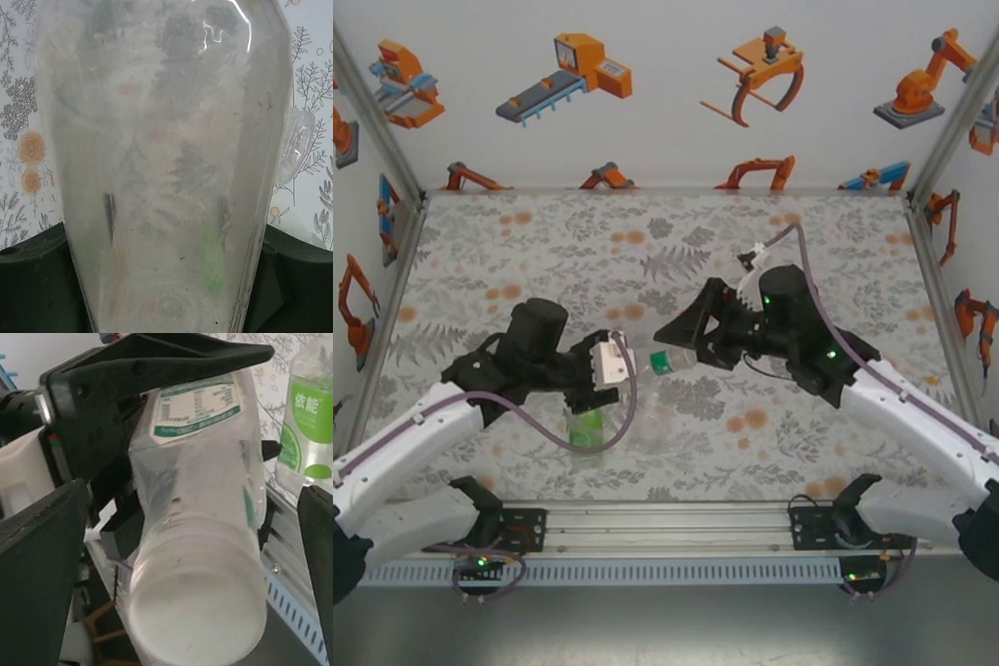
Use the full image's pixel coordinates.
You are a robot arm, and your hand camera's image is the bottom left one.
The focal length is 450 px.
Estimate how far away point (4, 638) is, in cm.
8.4
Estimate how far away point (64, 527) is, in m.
0.121
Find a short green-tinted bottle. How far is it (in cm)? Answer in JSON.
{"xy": [323, 420], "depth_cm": 35.0}
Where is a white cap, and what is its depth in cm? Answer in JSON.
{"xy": [196, 611], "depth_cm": 12.2}
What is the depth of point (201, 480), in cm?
16.6
